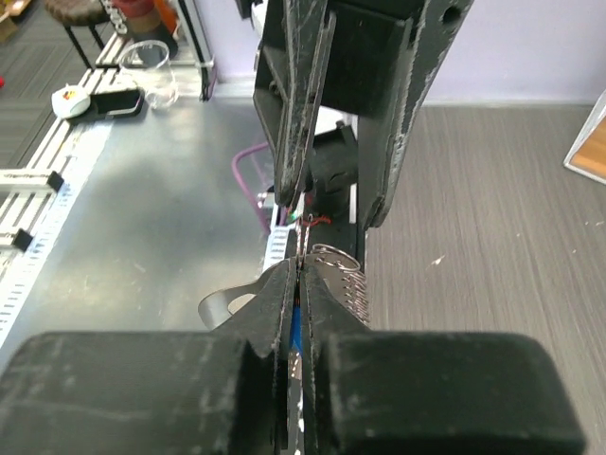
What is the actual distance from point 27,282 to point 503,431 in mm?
655

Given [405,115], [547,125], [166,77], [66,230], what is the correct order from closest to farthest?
[405,115] < [66,230] < [547,125] < [166,77]

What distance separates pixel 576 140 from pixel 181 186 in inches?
25.48

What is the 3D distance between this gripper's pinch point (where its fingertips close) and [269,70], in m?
0.100

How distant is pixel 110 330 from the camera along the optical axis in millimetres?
485

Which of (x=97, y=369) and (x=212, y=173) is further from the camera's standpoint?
(x=212, y=173)

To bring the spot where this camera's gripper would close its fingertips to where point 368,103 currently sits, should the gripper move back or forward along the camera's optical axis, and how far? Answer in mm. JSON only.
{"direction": "forward", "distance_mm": 28}

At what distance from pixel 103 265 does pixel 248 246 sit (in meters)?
0.213

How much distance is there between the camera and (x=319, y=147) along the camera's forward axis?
17.53 inches

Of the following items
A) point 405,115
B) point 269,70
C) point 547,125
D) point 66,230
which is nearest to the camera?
point 405,115

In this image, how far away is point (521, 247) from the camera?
1.670ft

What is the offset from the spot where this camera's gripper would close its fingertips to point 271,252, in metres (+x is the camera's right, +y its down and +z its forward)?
(-0.045, 0.019, 0.384)

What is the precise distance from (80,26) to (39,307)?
1.170m

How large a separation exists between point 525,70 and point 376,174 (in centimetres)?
72.0

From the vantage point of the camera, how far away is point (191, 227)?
0.563 meters

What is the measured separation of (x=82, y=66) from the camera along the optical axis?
85.03 inches

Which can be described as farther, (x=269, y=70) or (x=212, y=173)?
(x=212, y=173)

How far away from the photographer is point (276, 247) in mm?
537

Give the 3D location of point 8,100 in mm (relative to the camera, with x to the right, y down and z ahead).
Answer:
(-1651, -707, 2046)

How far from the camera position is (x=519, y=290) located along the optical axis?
477 millimetres

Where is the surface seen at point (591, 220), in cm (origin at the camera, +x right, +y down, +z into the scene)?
(41.1, -0.9, 52.5)

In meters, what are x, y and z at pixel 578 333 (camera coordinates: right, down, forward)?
(0.332, 0.129, 0.444)

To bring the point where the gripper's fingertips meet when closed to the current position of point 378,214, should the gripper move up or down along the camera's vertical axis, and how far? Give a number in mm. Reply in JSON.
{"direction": "up", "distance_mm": 23}

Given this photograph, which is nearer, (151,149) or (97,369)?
(97,369)

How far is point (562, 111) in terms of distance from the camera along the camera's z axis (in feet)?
2.110

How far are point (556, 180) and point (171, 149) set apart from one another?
0.632 metres

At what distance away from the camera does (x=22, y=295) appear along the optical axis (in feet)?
1.708
